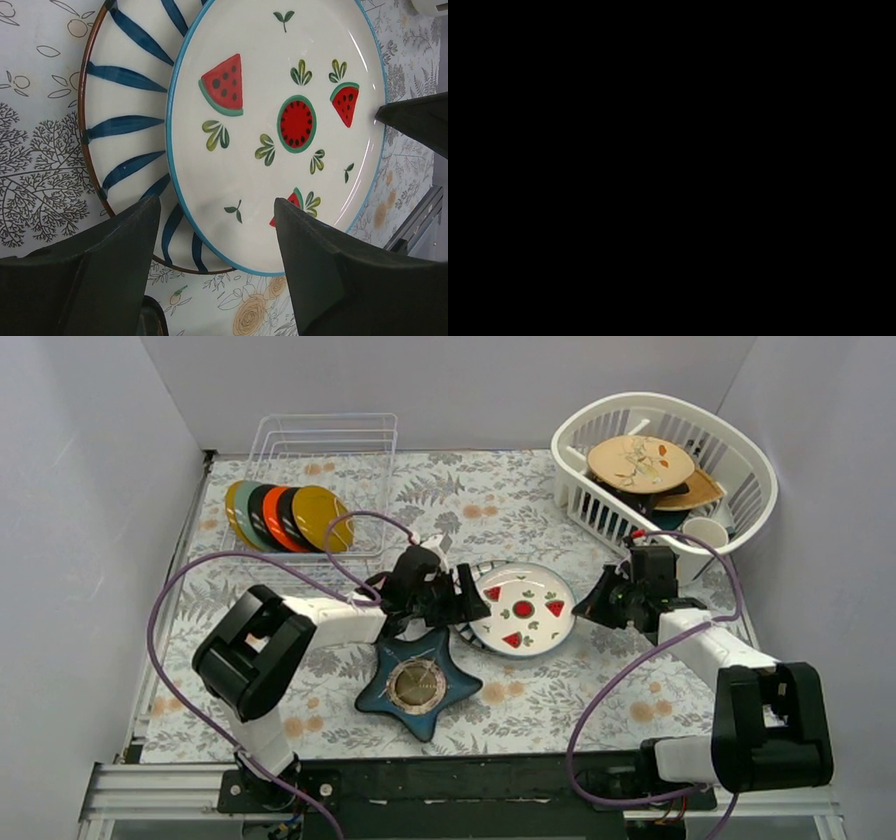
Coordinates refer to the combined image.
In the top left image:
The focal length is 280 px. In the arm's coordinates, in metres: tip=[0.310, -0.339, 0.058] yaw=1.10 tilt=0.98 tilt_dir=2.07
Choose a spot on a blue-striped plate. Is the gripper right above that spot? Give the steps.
Blue-striped plate: pixel (126, 126)
Going straight down, the gripper lands at: (199, 199)
Offset right in the image ≈ -0.042 m
Offset up in the image ≈ 0.041 m
Image right, in the arm's axes = (cos(yaw), sin(yaw)) = (cos(1.10), sin(1.10)) = (0.454, 0.891)
Image up, in the arm's axes = (-sin(yaw), cos(yaw)) = (-0.891, 0.454)
Move = offset right × image right + offset up × image up = -0.042 × (0.454, 0.891) + 0.041 × (-0.891, 0.454) = (-0.056, -0.019) m
Goal = tip + move = (0.310, -0.339) + (-0.056, -0.019) = (0.254, -0.358) m
Distance to move = √((-0.056)² + (-0.019)²) = 0.059 m
Lined up (within 0.02 m)? 0.059 ≥ 0.02, so no
